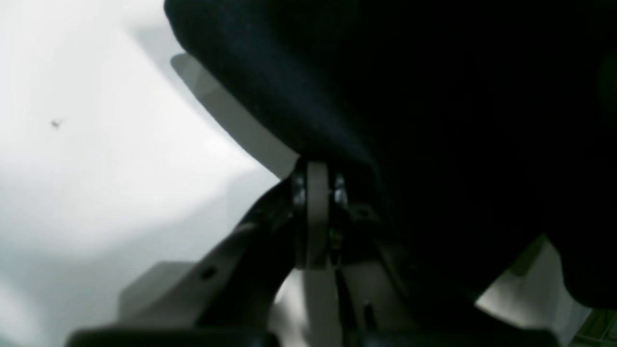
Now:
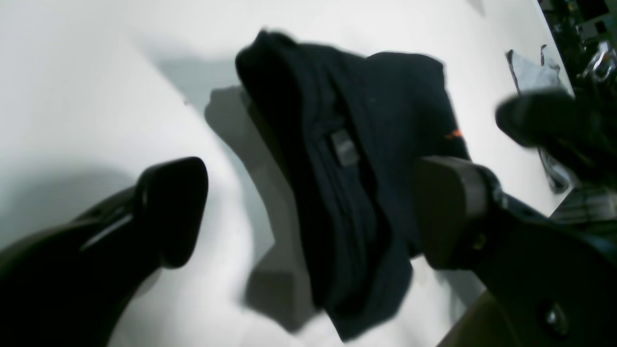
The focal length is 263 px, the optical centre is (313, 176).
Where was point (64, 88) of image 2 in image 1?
out of view
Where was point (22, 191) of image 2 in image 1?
out of view
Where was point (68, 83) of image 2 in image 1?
out of view
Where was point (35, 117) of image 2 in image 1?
out of view
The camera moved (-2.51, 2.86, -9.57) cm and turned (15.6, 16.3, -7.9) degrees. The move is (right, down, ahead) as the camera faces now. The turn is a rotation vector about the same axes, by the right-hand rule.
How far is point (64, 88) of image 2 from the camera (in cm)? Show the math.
Same point in image 1: out of view, so can't triangulate
Estimated depth ≈ 13.1 cm
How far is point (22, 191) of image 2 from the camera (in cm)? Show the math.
Same point in image 1: out of view, so can't triangulate
Estimated depth ≈ 11.5 cm
